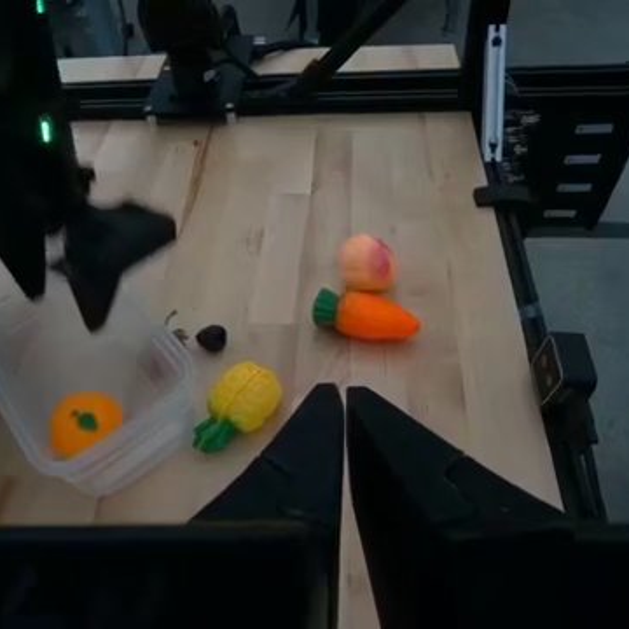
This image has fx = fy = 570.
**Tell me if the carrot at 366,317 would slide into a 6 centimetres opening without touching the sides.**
yes

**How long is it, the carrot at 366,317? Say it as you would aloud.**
nine centimetres

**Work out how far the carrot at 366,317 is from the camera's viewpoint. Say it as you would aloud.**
forty-eight centimetres

